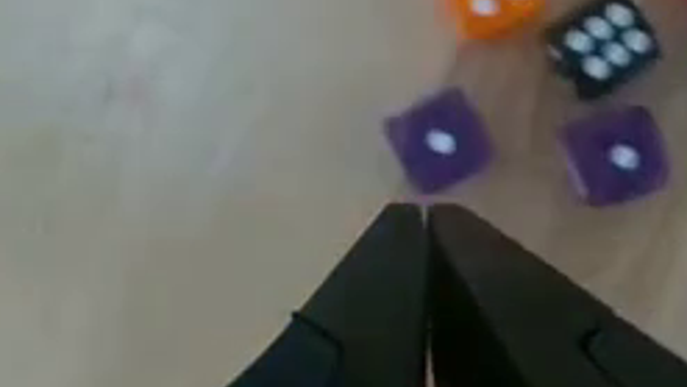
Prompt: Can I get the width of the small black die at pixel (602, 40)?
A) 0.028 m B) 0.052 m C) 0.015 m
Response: C)

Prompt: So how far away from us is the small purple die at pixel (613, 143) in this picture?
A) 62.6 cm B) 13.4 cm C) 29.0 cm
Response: B)

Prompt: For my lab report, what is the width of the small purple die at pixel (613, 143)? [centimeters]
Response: 1.4 cm

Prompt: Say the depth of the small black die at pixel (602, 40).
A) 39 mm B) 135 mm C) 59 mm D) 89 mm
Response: B)

